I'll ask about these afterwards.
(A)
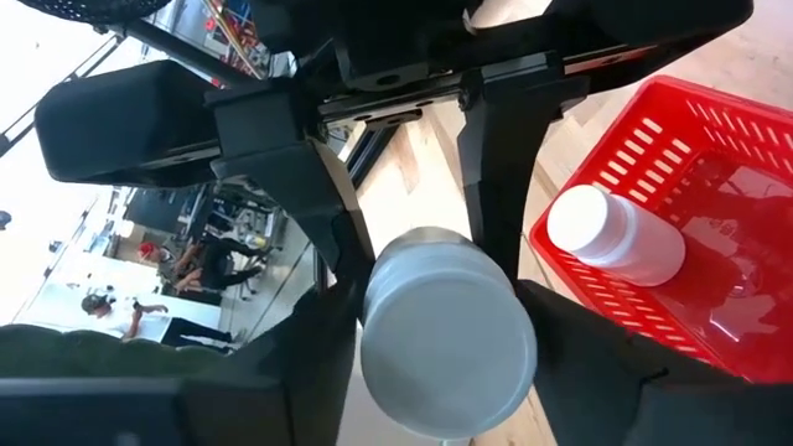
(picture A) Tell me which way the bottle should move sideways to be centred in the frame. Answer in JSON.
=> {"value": "left"}
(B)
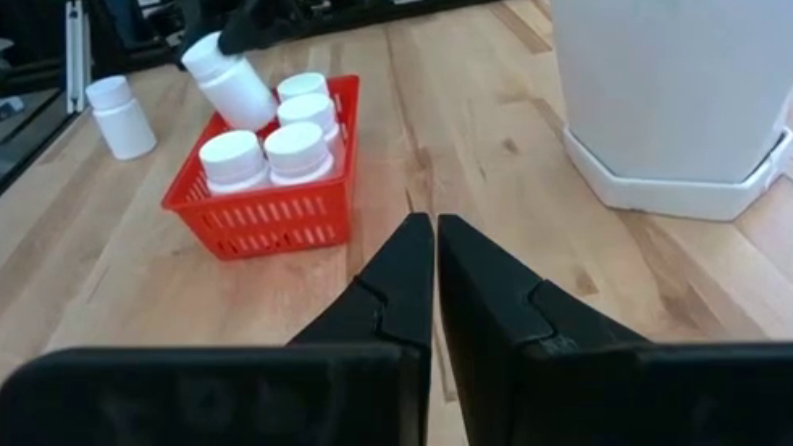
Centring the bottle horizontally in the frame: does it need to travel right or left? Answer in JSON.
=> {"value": "right"}
